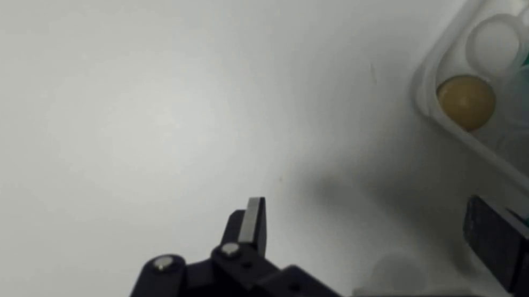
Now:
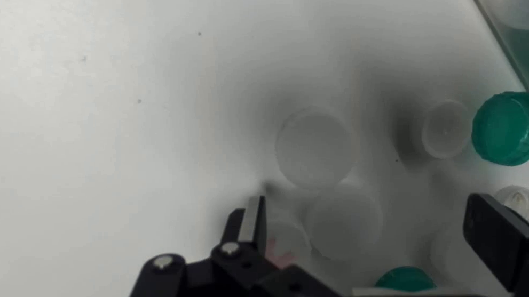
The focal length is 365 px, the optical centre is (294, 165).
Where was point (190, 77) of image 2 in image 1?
[314, 254]
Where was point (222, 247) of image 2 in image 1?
on the gripper
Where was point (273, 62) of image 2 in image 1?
[361, 235]
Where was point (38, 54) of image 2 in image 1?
hidden
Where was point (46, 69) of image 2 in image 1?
hidden
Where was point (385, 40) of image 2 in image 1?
[431, 205]
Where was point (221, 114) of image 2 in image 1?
[335, 271]
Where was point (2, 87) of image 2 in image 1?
hidden
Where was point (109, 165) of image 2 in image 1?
out of view
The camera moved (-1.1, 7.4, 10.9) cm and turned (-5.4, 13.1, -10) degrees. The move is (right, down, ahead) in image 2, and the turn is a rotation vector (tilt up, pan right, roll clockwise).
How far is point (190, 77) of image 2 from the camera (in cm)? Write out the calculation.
Same point in image 1: (314, 254)
Lens distortion: small
With the camera's turn undone = (314, 254) rotated by (5.4, -13.1, 10) degrees = (218, 214)
Shift in y = 214 − 77 = 137 px
Pixels from centre = 214 − 165 = 49 px
Depth = (focal length × move down − pixels from centre × move ahead) / shift = (365 × 7.4 − 49 × 10.9) / 137 = (2701 − 534.1) / 137 = 2166.9 / 137 = 15.8 cm
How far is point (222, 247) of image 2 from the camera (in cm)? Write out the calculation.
Same point in image 1: it moves with the camera, so can't triangulate
Depth ≈ 11.3 cm
